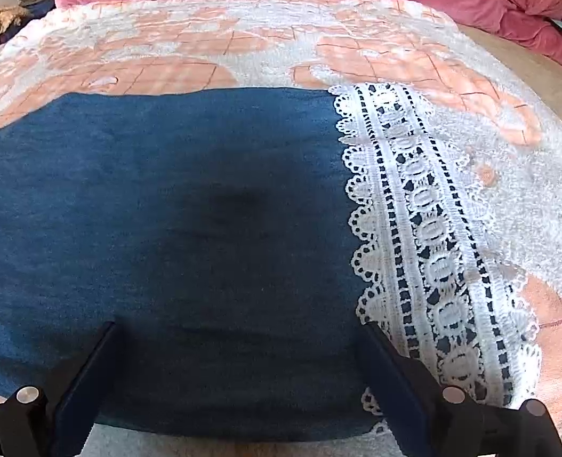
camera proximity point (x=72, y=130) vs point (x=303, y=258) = point (x=303, y=258)
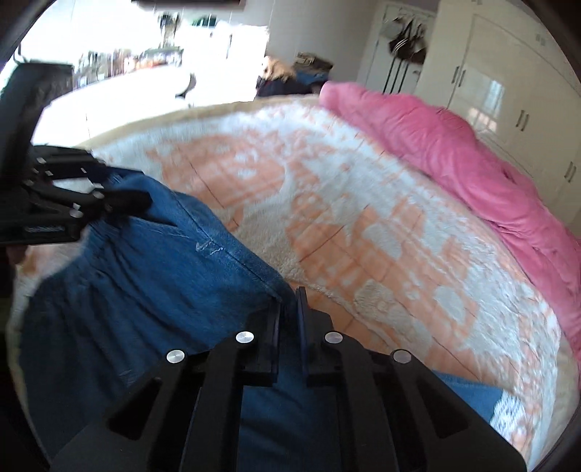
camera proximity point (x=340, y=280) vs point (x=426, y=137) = point (x=340, y=280)
